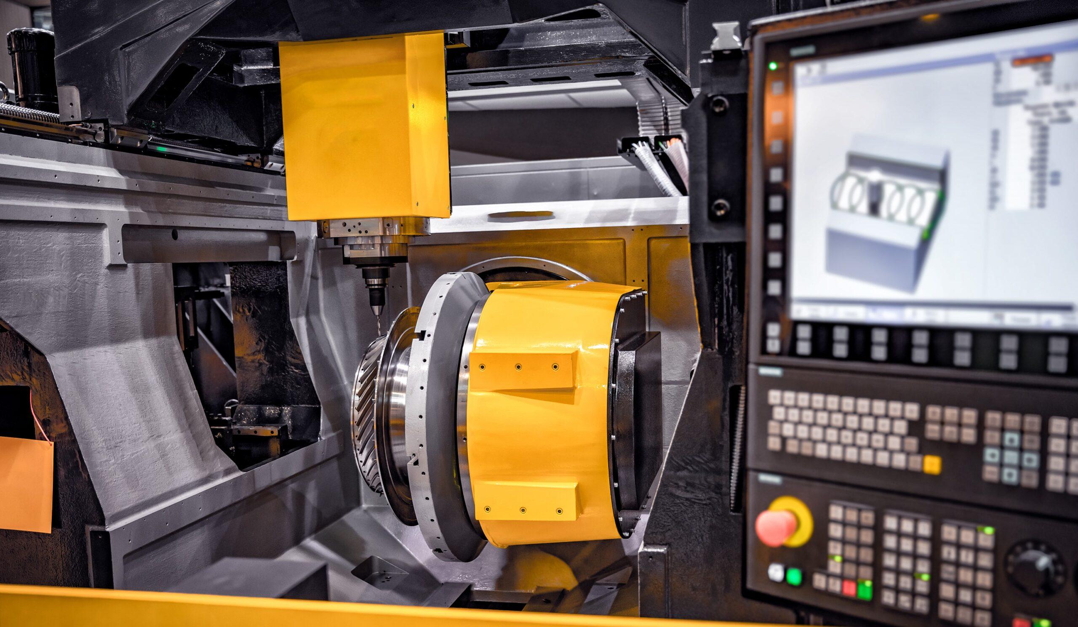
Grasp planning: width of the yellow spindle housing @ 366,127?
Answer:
0.44 m
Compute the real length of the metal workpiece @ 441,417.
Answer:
0.79 m
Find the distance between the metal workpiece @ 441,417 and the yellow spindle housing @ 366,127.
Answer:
0.83 m
